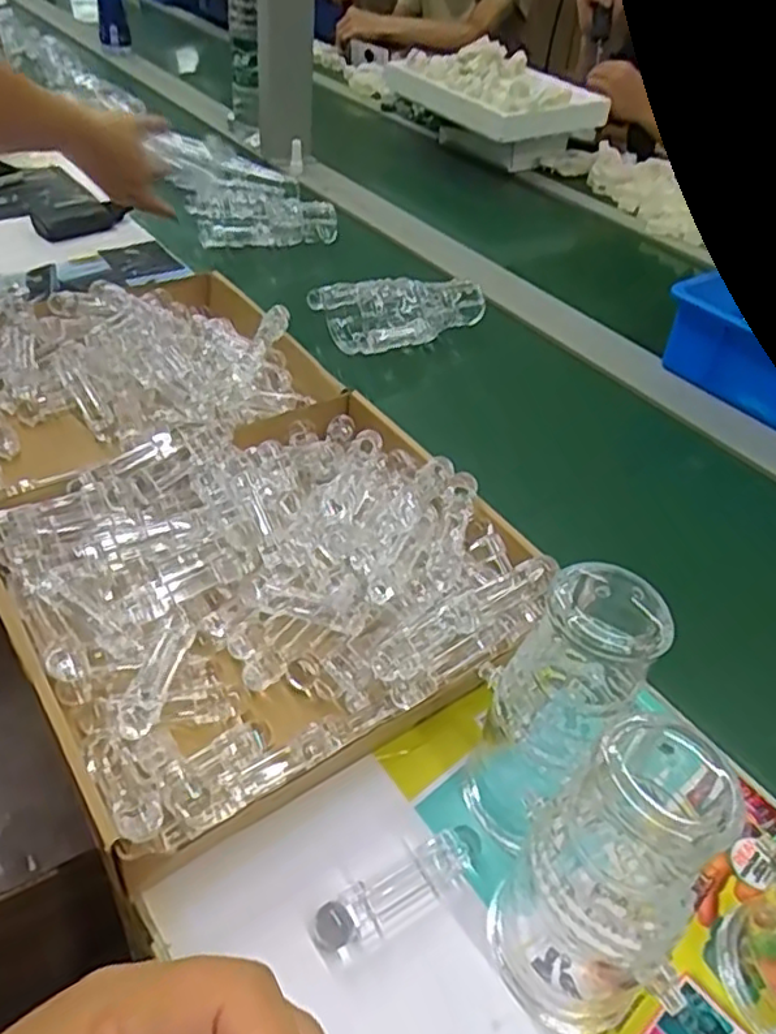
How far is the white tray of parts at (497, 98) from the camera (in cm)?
135.2
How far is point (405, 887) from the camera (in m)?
0.38
